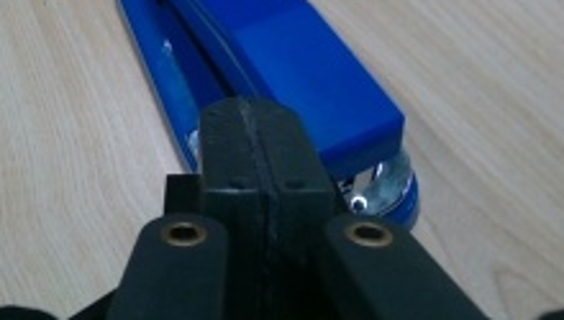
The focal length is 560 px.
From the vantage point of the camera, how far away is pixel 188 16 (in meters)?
0.156

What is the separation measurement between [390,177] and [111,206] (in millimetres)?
82

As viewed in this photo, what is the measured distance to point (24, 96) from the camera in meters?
0.187

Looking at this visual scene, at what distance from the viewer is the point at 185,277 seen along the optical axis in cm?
5.4

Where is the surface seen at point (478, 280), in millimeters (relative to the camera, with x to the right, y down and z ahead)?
(51, 31, 161)

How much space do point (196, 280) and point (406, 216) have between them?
0.381ft

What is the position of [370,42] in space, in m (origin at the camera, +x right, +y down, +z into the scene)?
(0.031, -0.042, 0.201)

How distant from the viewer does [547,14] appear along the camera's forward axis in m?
0.209

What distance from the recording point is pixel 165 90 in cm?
17.5

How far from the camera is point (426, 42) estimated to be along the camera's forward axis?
0.661ft

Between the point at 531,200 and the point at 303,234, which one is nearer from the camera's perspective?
the point at 303,234

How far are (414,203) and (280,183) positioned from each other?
106mm

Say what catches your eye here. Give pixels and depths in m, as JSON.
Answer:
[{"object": "stapler", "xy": [270, 42], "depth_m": 0.129}]

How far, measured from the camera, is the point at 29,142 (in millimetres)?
178

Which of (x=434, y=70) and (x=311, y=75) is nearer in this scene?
(x=311, y=75)

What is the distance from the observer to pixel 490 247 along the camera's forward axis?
0.542ft
